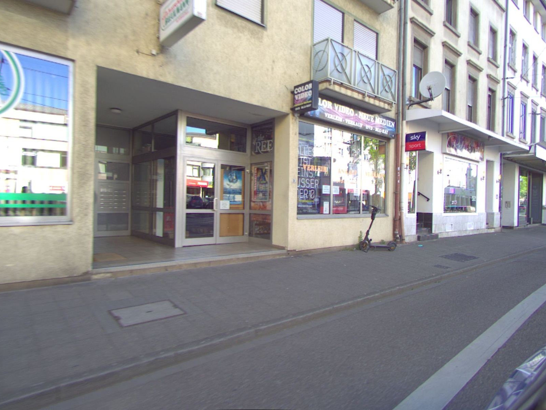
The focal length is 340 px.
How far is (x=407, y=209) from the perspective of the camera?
450 inches

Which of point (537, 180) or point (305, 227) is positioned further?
point (537, 180)

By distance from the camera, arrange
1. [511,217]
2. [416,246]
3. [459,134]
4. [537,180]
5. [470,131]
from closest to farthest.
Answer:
[416,246] < [459,134] < [470,131] < [511,217] < [537,180]

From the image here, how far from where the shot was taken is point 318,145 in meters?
9.15

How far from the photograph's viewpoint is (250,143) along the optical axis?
8.91 metres

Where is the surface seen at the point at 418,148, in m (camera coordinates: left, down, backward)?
(-4.63, -1.73, -11.07)

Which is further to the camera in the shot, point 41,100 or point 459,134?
point 459,134

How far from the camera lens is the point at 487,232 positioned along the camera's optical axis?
1545cm

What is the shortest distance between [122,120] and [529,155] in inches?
762

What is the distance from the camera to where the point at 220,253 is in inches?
271

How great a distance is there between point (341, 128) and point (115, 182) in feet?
21.0

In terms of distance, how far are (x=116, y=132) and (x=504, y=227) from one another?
2076 centimetres

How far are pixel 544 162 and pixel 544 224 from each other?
3887 mm

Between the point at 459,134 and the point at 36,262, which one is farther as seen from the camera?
the point at 459,134

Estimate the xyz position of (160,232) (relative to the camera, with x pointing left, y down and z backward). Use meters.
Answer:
(3.39, 0.81, -10.03)

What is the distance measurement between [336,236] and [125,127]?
21.6 feet

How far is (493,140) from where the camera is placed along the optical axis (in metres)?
15.7

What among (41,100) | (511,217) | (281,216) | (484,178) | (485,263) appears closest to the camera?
(41,100)

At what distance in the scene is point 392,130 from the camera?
10460mm

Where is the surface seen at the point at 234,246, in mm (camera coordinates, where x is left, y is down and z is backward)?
(897, 943, -7891)

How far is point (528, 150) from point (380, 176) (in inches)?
486

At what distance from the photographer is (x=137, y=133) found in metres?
9.73

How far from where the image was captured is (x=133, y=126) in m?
9.50
